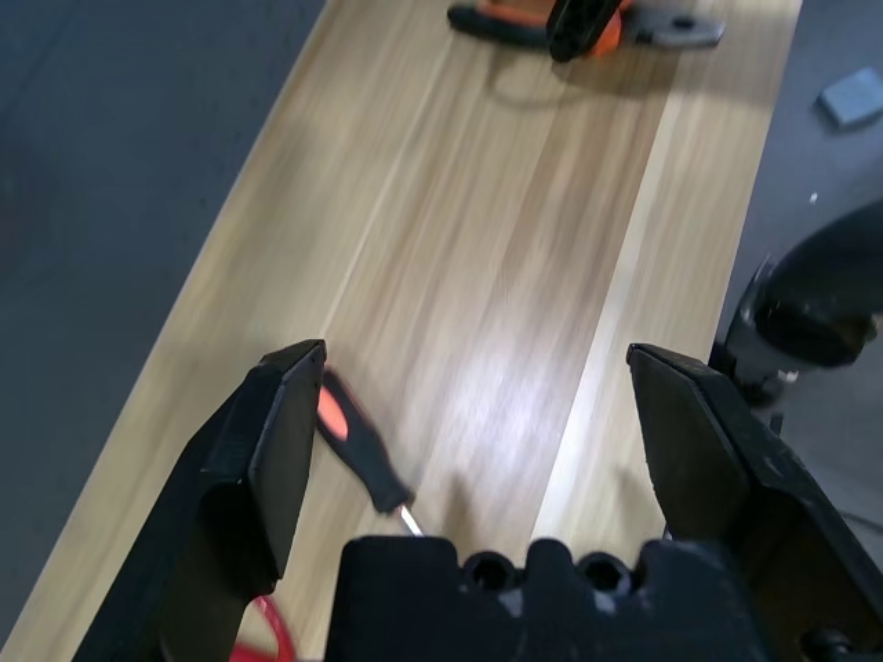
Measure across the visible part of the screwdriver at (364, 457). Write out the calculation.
Real span ≈ 1.9 cm
Opposite edges: (350, 468), (383, 444)
Span in the image = √((383 − 350)² + (468 − 444)²) = 41 px
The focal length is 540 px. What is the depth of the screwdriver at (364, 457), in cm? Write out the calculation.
Distance = focal length × real span / span in the image = 540 × 1.9 / 41 = 25.0 cm
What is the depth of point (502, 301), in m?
0.282
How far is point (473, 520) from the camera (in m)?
0.252
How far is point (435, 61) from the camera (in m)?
0.339
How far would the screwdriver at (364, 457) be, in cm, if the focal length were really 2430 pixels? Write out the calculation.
Distance = focal length × real span / span in the image = 2430 × 1.9 / 41 = 112.6 cm
